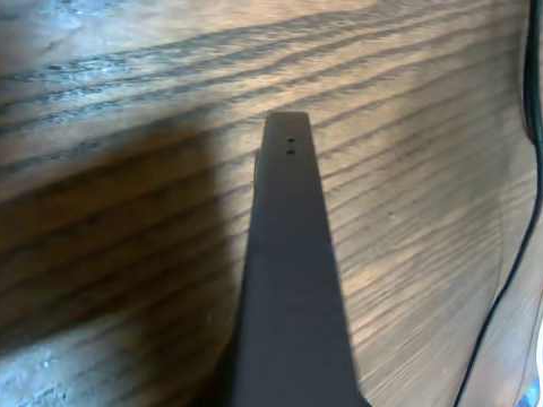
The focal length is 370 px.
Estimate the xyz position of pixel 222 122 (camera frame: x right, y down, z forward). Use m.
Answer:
(-0.013, -0.021, 0.095)

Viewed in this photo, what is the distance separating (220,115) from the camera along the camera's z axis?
0.094m

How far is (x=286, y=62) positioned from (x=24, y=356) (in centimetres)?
9.5

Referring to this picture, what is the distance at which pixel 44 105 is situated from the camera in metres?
0.071

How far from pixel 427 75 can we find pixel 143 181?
120 millimetres

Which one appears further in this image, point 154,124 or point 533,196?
point 533,196

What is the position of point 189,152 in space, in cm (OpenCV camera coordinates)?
(-2.0, -1.3, 9.2)

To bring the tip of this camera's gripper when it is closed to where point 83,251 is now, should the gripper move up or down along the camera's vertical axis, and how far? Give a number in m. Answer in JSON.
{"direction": "up", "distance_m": 0.023}

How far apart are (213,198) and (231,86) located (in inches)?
1.16

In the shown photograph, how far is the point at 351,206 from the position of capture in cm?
13.9

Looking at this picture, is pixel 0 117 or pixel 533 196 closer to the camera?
pixel 0 117

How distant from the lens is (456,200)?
19.8 cm

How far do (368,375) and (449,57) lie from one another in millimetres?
159

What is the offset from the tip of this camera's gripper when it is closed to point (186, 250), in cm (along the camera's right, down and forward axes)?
(-2.6, -2.1, 0.4)

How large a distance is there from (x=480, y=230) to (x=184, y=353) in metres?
0.205

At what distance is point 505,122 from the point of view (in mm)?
210

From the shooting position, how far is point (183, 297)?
0.337ft

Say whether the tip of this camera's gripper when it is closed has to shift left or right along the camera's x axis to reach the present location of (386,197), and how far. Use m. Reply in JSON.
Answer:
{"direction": "right", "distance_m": 0.045}

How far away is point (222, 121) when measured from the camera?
0.095 metres

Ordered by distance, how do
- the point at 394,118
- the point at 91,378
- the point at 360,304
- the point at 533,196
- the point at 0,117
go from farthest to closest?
the point at 533,196 > the point at 360,304 > the point at 394,118 > the point at 91,378 > the point at 0,117

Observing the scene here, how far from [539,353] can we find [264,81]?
0.554 meters

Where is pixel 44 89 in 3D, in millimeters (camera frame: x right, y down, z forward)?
(-43, -21, 70)

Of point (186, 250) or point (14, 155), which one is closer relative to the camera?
point (14, 155)

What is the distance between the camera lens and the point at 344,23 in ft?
0.366

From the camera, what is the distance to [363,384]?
0.622 feet

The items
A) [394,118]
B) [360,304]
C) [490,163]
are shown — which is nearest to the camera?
[394,118]

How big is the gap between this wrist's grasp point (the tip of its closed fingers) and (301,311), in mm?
49
